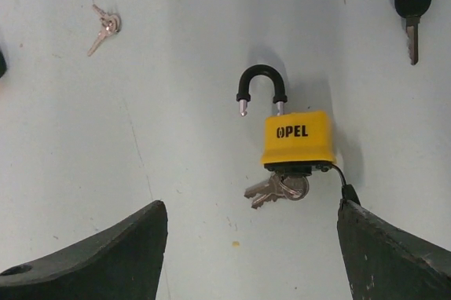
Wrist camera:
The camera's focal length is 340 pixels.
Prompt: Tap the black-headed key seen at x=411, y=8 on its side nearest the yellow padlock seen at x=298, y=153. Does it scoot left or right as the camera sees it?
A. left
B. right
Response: B.

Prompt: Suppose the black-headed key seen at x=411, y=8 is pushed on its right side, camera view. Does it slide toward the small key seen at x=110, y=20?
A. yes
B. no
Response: A.

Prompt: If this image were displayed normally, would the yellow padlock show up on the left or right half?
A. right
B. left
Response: A.

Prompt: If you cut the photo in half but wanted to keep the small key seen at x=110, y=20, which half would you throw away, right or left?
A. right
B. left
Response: A.

